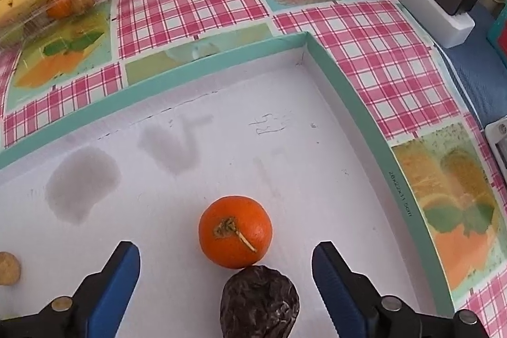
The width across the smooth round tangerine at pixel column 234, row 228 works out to 1.4 inches.
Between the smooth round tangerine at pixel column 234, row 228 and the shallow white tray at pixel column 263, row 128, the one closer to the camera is the smooth round tangerine.
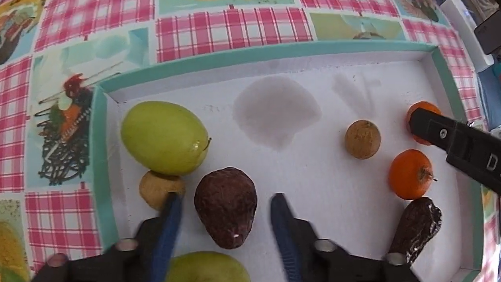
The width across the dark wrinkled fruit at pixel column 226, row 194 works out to 1.2 inches.
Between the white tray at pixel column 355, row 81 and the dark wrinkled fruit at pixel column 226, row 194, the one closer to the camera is the dark wrinkled fruit.
